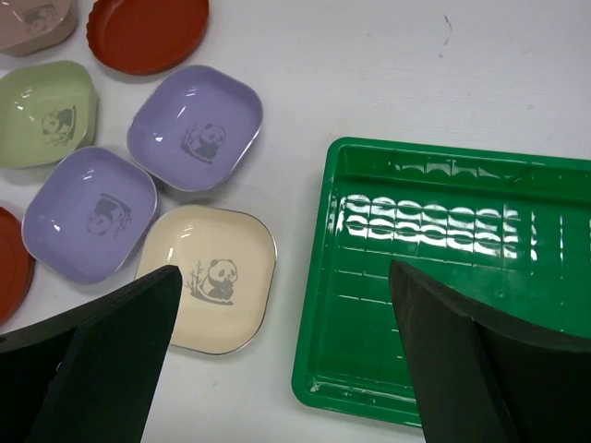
What's the minimum gripper opening that fits around the lavender plate at 85,221?
Answer:
12.5 cm
